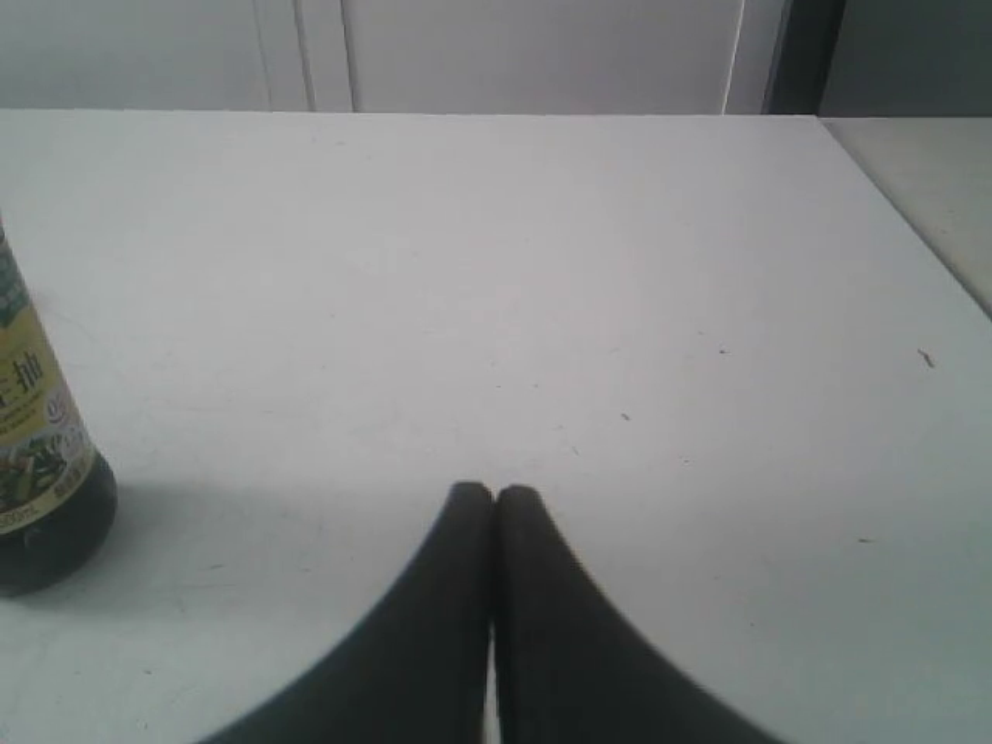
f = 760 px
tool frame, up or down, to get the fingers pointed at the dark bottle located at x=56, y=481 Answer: down
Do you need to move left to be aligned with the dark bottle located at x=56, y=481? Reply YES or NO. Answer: YES
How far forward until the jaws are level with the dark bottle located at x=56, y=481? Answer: 141 mm
